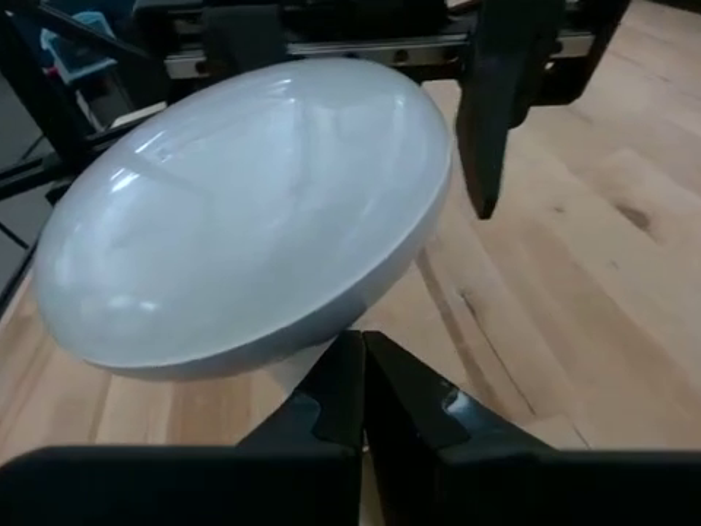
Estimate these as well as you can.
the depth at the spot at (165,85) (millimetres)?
187

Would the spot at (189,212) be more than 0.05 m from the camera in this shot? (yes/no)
Yes.

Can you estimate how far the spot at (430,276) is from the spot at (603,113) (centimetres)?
22.5

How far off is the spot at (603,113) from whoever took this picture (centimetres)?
40.3

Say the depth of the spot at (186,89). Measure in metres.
0.198

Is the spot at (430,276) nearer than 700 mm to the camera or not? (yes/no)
Yes.

